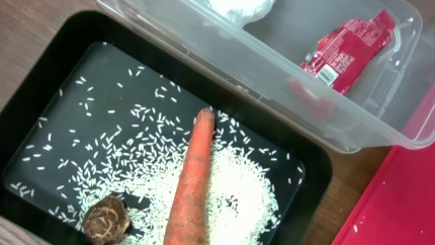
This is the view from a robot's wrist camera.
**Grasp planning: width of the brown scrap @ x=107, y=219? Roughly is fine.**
The breadth of the brown scrap @ x=107, y=219 is about 4 cm.

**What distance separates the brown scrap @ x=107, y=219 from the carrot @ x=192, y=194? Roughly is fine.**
distance from the brown scrap @ x=107, y=219 to the carrot @ x=192, y=194 is roughly 7 cm

